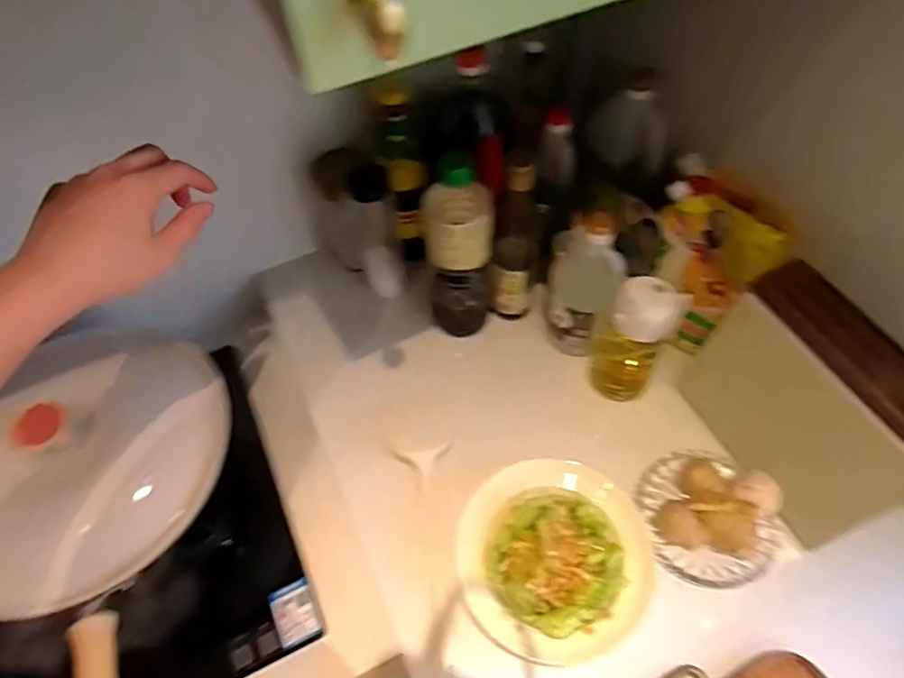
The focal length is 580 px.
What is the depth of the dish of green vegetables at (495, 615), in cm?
60.0
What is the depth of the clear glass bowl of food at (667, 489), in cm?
62.9
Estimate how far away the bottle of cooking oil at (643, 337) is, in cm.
68.0
